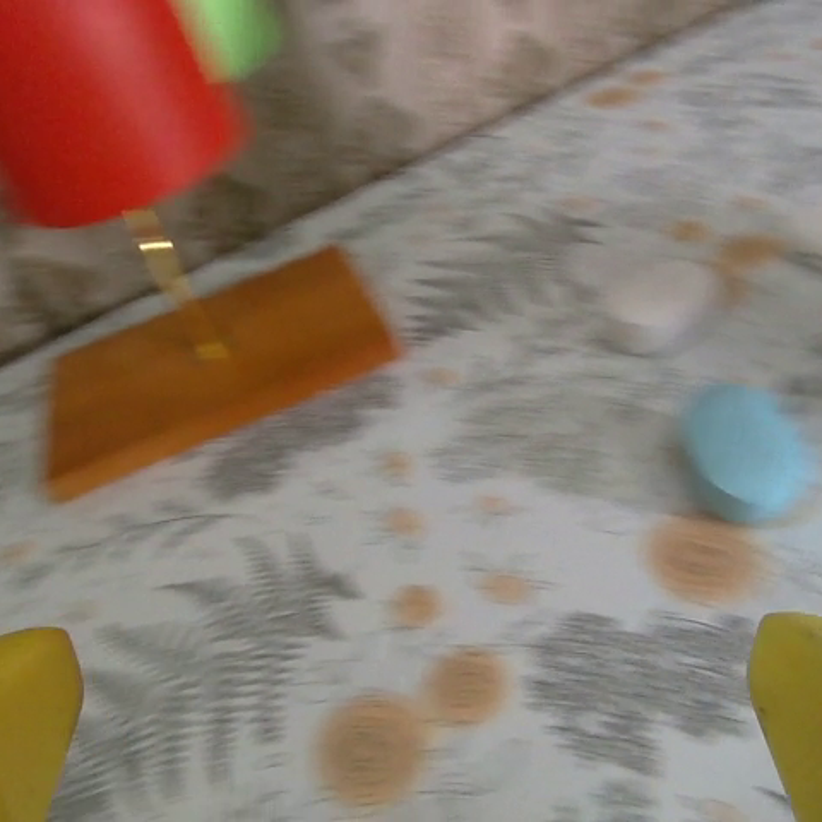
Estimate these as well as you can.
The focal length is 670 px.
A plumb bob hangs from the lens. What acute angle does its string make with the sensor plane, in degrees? Around 44 deg
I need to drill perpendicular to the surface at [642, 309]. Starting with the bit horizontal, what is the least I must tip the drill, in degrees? Around 87 deg
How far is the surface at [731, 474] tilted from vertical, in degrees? Around 78 deg
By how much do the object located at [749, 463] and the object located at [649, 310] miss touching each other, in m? Around 0.05 meters
